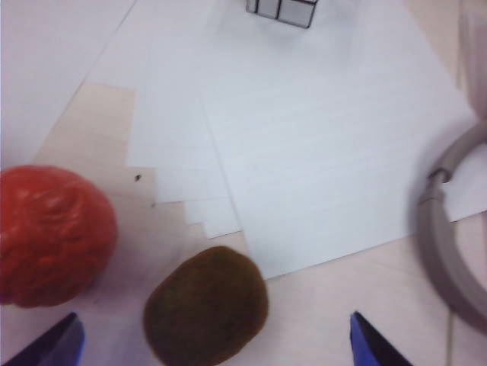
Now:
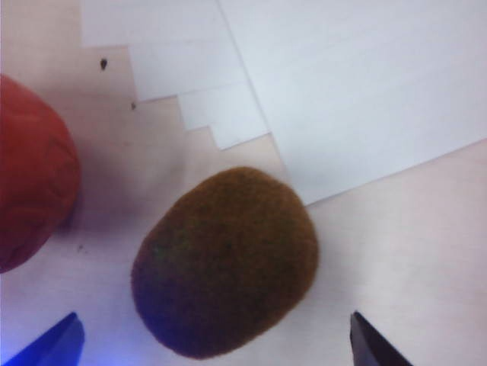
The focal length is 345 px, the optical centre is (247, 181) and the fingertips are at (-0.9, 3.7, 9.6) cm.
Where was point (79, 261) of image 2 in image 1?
[94, 312]
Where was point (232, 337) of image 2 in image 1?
[211, 352]
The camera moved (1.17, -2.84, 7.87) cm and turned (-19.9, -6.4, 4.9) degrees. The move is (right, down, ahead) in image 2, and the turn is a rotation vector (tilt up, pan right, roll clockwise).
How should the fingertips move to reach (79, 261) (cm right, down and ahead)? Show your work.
In image 1: (94, 312)
Lens distortion: small
With the camera's turn undone = (94, 312) rotated by (19.9, 6.4, -4.9) degrees = (153, 193)
Disparity in x = 153 - 79 = 74 px
Pixels from centre = 153 - 247 = -94 px
Depth = (focal length * move right - pixels from centre * move ahead) / disparity = (345 * 1.17 - (-94) * 7.87) / 74 = (403.65 - (-739.78)) / 74 = 1143.43 / 74 = 15.5 cm
Right of the camera = (x - centre x) * depth / focal length = (79 - 247) * 15.5 / 345 = -7.5 cm
Down from the camera = (y - centre y) * depth / focal length = (261 - 181) * 15.5 / 345 = 3.6 cm
From the fingertips = (right, down, depth) - fingertips = (-7.5, 3.6, 15.5) - (-0.9, 3.7, 9.6) = (-6.6, -0.1, 5.9) cm
If I closed now, would that point be between the fingertips? no
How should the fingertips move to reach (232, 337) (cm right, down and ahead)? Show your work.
In image 1: (211, 352)
Lens distortion: small
With the camera's turn undone = (211, 352) rotated by (19.9, 6.4, -4.9) degrees = (260, 220)
Disparity in y = 220 - 337 = -117 px
Pixels from centre = 220 - 181 = 39 px
Depth = (focal length * move down - pixels from centre * move ahead) / disparity = (345 * (-2.84) - 39 * 7.87) / (-117) = (-979.8 - 306.93) / (-117) = -1286.73 / (-117) = 11.0 cm
Right of the camera = (x - centre x) * depth / focal length = (232 - 247) * 11.0 / 345 = -0.5 cm
Down from the camera = (y - centre y) * depth / focal length = (337 - 181) * 11.0 / 345 = 5.0 cm
From the fingertips = (right, down, depth) - fingertips = (-0.5, 5.0, 11.0) - (-0.9, 3.7, 9.6) = (0.4, 1.3, 1.4) cm
If I closed now, would that point be between the fingertips? maybe
